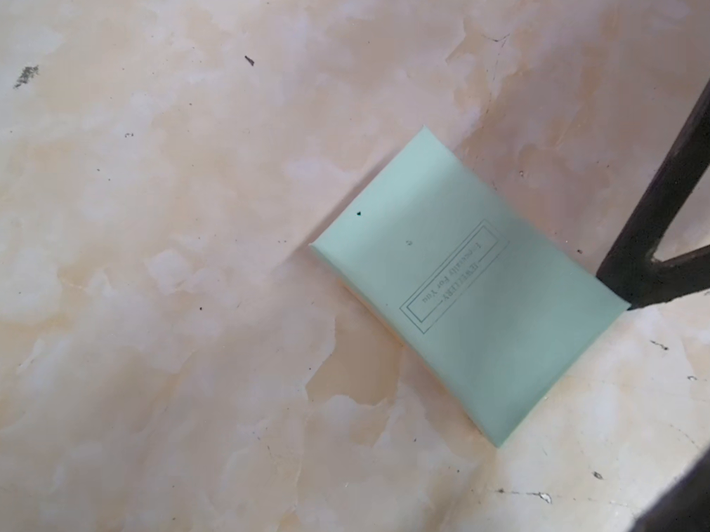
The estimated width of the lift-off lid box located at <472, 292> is 4.7cm.
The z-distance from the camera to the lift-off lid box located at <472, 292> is 13.0cm.
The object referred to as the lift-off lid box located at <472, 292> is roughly 7.6cm long.
